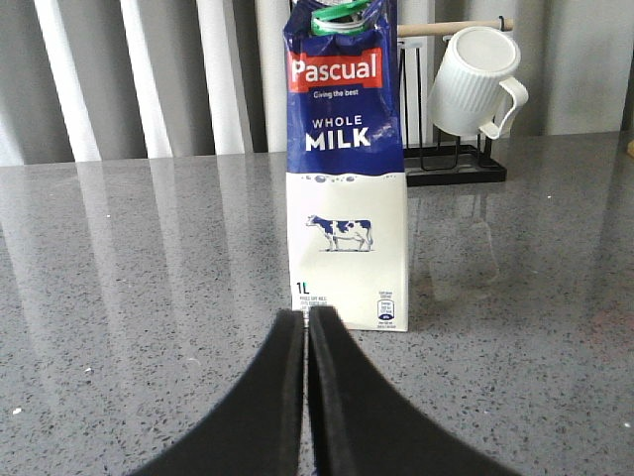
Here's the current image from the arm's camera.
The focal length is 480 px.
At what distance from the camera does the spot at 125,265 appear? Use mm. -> 421 mm.
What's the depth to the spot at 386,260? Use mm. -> 292 mm.
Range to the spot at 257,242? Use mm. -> 450 mm.
